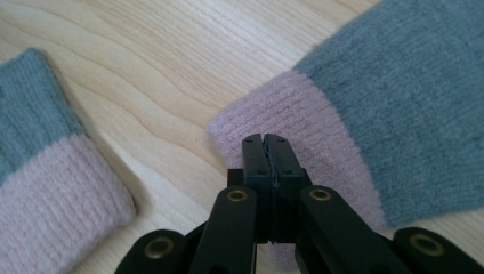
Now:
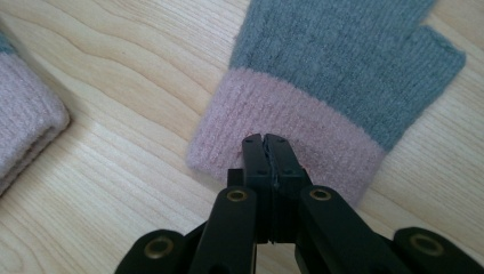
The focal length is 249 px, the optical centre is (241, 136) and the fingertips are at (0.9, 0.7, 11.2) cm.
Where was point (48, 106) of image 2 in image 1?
[118, 203]
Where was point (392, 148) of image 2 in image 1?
out of view
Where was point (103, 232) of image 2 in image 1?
out of view
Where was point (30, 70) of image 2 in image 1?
[98, 154]
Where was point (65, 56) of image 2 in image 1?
[133, 137]
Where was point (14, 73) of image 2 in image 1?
[84, 161]
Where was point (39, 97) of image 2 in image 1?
[109, 192]
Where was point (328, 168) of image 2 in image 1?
out of view
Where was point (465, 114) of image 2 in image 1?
out of view
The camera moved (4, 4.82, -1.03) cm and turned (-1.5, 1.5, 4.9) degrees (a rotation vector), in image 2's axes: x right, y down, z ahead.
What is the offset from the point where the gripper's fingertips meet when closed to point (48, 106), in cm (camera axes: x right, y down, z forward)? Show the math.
Same point in image 1: (118, 203)
Lens distortion: small
With the camera's turn undone = (118, 203) rotated by (1.5, -1.5, -4.9) degrees = (117, 207)
Parallax in y = 207 - 106 = 101 px
Pixels from centre = 207 - 136 = 71 px
Depth = (focal length * move down - pixels from centre * move ahead) / parallax = (249 * 4.82 - 71 * (-1.03)) / 101 = (1200.18 - (-73.13)) / 101 = 1273.31 / 101 = 12.6 cm
Right of the camera = (x - centre x) * depth / focal length = (48 - 241) * 12.6 / 249 = -9.8 cm
Down from the camera = (y - centre y) * depth / focal length = (106 - 136) * 12.6 / 249 = -1.5 cm
From the fingertips = (right, down, depth) - fingertips = (-9.8, -1.5, 12.6) - (0.9, 0.7, 11.2) = (-10.7, -2.2, 1.4) cm
Between the fingers? no
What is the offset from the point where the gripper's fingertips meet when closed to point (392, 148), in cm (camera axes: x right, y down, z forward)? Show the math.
Same point in image 1: out of view, so can't triangulate
Depth ≈ 11.9 cm
Right of the camera = (x - centre x) * depth / focal length = (392 - 241) * 11.9 / 249 = 7.2 cm
Down from the camera = (y - centre y) * depth / focal length = (148 - 136) * 11.9 / 249 = 0.6 cm
From the fingertips = (right, down, depth) - fingertips = (7.2, 0.6, 11.9) - (0.9, 0.7, 11.2) = (6.3, -0.1, 0.7) cm
Between the fingers? no
